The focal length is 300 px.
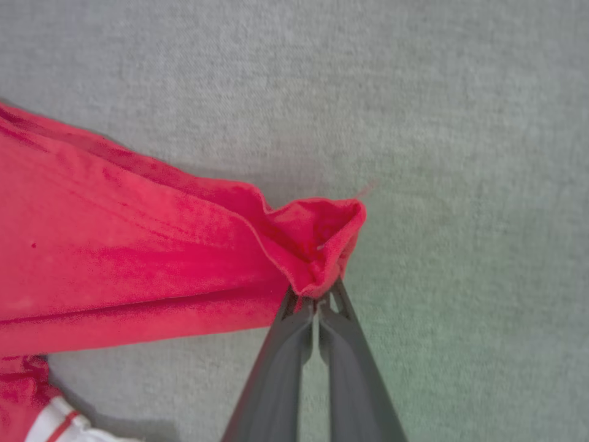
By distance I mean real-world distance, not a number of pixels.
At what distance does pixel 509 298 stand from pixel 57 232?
0.605ft

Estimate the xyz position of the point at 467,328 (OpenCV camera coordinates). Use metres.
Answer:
(0.069, 0.043, 0.115)

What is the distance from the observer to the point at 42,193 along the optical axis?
0.126 metres

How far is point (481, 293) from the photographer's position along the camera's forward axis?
114 mm

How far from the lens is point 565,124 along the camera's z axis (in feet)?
0.356

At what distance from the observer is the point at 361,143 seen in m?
0.117

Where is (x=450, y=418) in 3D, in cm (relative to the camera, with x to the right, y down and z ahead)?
(6.4, 8.1, 11.8)

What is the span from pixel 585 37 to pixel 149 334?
21.4 centimetres

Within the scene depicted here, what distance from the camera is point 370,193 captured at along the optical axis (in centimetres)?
11.7

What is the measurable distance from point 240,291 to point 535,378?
12.4cm

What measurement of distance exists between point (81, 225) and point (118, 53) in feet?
0.240

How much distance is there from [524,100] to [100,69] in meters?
0.172

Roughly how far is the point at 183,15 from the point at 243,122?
0.052 metres

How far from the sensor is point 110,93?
0.418 ft

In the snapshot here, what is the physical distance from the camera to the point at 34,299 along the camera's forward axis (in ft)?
0.429

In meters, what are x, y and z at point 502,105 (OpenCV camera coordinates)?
(0.081, -0.045, 0.111)

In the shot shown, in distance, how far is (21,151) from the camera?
0.126m

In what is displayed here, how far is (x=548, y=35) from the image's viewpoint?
10.9cm
